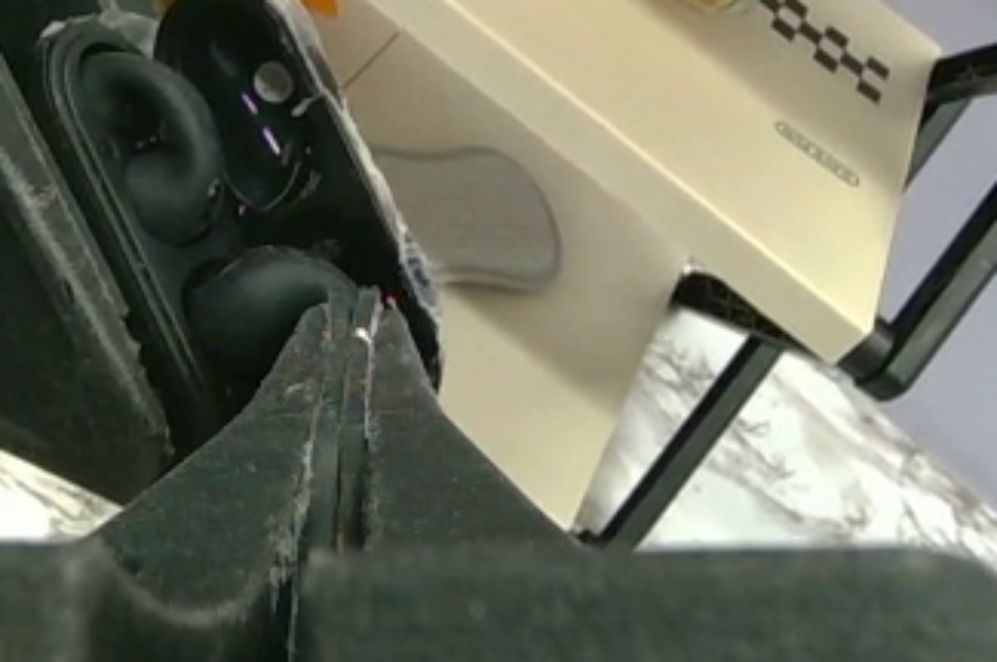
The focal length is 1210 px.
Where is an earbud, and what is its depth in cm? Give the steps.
Pixel: (256, 298)
Edges: (204, 352), (311, 255)
Size in the image = √((311 - 204)² + (352 - 255)²) = 144 px
Physical size ≈ 1.8 cm
Distance = focal length × physical size / size in the image = 1210 × 1.8 / 144 = 15.1 cm
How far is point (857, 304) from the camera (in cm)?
44.3
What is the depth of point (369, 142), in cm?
68.3
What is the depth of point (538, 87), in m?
0.44
